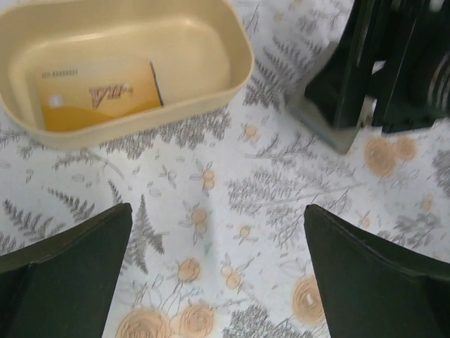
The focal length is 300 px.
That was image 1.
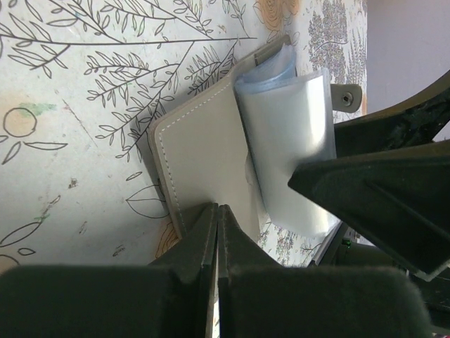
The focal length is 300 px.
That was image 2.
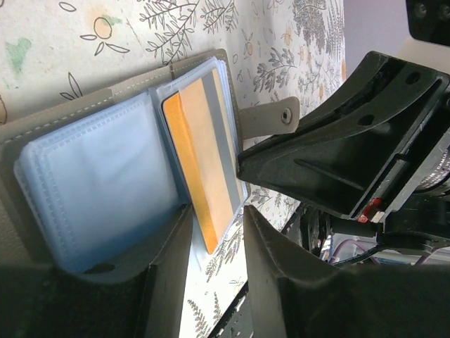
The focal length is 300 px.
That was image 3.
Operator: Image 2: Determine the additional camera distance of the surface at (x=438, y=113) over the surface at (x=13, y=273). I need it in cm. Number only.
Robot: 14.8
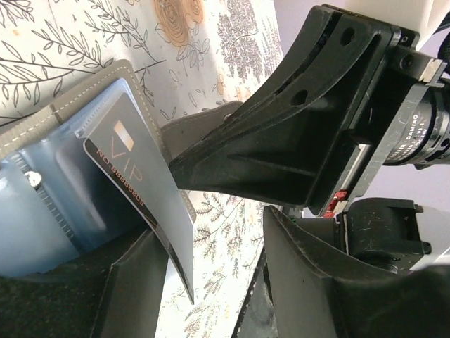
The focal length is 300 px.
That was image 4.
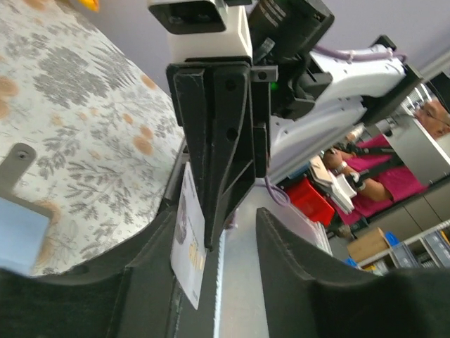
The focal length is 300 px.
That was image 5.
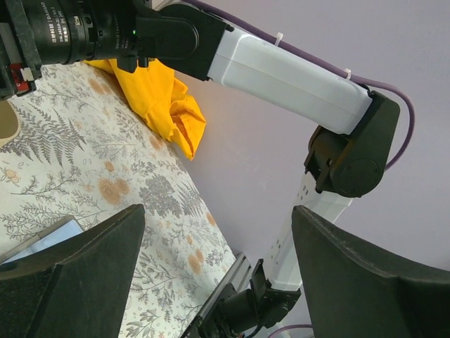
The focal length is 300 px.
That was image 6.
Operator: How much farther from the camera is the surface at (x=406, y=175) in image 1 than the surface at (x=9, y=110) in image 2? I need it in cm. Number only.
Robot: 25.8
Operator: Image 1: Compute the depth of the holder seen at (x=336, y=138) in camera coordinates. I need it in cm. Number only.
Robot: 30.2
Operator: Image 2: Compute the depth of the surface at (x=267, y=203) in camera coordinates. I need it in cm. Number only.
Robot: 18.8
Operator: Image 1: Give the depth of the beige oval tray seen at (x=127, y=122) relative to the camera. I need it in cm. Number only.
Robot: 21.2
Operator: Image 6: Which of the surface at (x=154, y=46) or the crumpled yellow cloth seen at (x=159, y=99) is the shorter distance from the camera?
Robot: surface at (x=154, y=46)
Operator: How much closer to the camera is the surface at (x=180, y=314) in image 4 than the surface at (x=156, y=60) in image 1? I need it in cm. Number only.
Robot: 9.8
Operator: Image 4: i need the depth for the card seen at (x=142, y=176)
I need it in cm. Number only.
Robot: 11.9
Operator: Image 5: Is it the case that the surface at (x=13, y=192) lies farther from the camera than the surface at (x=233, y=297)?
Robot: No
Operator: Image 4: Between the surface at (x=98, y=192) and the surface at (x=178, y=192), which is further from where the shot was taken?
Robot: surface at (x=178, y=192)
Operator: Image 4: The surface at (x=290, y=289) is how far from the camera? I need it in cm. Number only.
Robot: 8.7
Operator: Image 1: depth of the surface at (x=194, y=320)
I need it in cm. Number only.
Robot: 23.5
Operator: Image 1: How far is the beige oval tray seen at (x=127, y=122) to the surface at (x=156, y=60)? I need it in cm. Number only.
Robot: 8.9
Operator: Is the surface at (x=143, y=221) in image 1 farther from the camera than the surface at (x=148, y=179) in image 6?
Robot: No
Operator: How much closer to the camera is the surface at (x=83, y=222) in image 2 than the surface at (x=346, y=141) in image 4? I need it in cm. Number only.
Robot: 5.1
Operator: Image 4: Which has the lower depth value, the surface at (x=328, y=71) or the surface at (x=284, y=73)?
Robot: surface at (x=328, y=71)
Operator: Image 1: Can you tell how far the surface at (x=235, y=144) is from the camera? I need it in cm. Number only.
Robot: 27.9
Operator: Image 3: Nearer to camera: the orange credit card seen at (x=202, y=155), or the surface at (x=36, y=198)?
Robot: surface at (x=36, y=198)
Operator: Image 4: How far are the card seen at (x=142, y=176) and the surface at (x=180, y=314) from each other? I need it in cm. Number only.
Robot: 9.9
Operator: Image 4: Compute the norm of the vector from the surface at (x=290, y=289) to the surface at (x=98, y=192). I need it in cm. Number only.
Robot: 7.1
